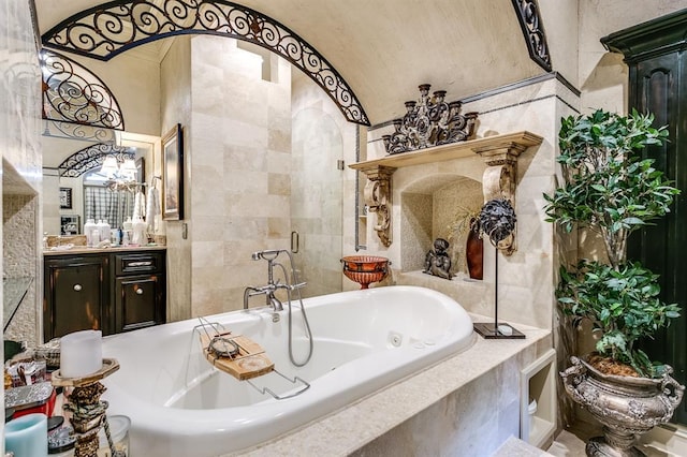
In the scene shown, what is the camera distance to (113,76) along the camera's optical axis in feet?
11.8

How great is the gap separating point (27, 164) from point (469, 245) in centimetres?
254

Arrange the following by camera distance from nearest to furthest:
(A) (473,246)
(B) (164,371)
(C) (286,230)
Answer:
1. (B) (164,371)
2. (A) (473,246)
3. (C) (286,230)

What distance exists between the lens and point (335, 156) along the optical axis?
3.72 meters

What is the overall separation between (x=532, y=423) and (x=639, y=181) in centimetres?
146

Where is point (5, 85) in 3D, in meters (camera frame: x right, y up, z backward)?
(-0.62, 0.26, -0.60)

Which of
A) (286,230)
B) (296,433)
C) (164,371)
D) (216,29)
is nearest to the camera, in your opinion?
(296,433)

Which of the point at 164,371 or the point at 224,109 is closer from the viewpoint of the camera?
the point at 164,371

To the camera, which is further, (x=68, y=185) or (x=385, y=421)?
(x=68, y=185)

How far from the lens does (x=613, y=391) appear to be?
163 centimetres

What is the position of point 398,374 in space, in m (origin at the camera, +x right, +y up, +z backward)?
(0.23, -0.60, -1.35)

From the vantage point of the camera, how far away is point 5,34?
0.59 metres

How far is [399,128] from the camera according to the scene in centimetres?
263

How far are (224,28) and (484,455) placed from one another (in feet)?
9.00

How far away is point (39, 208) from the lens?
1.19m

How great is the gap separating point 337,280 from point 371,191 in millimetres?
1269

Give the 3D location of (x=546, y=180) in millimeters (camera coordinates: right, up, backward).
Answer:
(1233, 290, -1988)

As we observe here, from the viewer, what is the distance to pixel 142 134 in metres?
3.77

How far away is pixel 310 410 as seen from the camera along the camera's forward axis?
1079 mm

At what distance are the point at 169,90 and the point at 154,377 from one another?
309 centimetres

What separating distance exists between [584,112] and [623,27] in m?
0.51

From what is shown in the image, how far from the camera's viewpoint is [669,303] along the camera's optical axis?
184 centimetres
